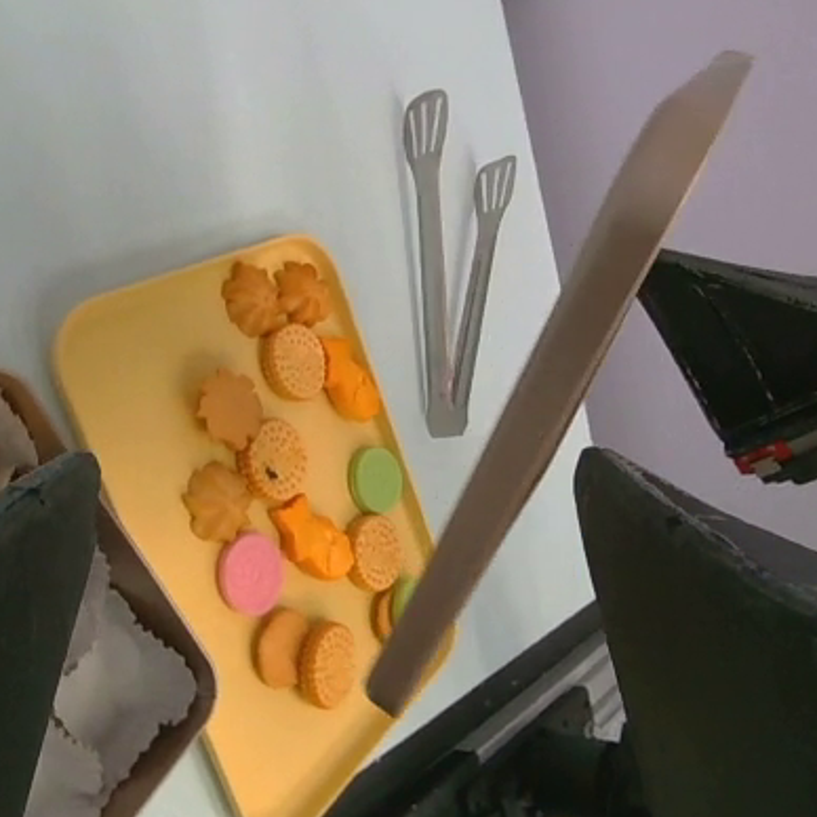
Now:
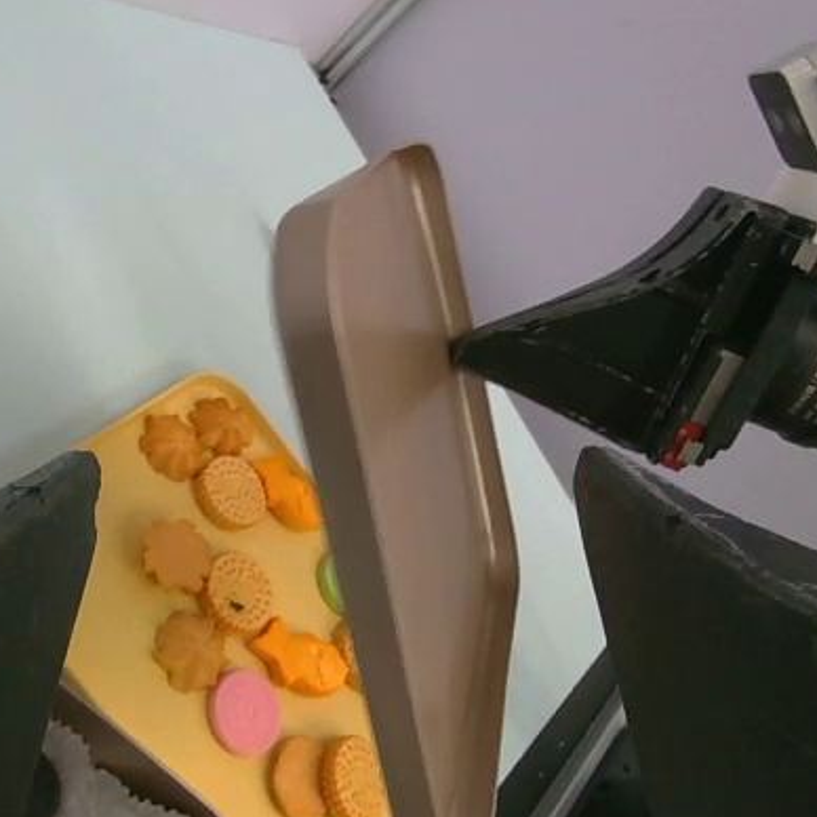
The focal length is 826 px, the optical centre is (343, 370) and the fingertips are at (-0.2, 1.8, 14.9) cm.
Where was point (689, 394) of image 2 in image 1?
[801, 422]
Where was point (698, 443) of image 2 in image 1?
[777, 464]
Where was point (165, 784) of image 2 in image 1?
[171, 622]
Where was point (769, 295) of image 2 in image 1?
out of view
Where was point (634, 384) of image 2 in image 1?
[761, 383]
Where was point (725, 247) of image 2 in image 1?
out of view
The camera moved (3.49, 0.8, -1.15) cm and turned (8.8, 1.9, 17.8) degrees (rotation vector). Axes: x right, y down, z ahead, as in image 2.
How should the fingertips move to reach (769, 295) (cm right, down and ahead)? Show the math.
Match in image 1: out of view, so can't triangulate
Depth by eye ~ 29.1 cm
Right of the camera = (x - centre x) * depth / focal length = (769 - 343) * 29.1 / 826 = 15.0 cm
Down from the camera = (y - centre y) * depth / focal length = (295 - 370) * 29.1 / 826 = -2.6 cm
From the fingertips = (right, down, depth) - fingertips = (15.0, -2.6, 29.1) - (-0.2, 1.8, 14.9) = (15.2, -4.4, 14.2) cm
Would the fingertips close on that exact spot? no
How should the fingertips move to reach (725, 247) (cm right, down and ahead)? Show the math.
Match in image 1: out of view, so can't triangulate
Depth by eye ~ 29.0 cm
Right of the camera = (x - centre x) * depth / focal length = (725 - 343) * 29.0 / 826 = 13.4 cm
Down from the camera = (y - centre y) * depth / focal length = (247 - 370) * 29.0 / 826 = -4.3 cm
From the fingertips = (right, down, depth) - fingertips = (13.4, -4.3, 29.0) - (-0.2, 1.8, 14.9) = (13.6, -6.1, 14.1) cm
Would the fingertips close on that exact spot? no
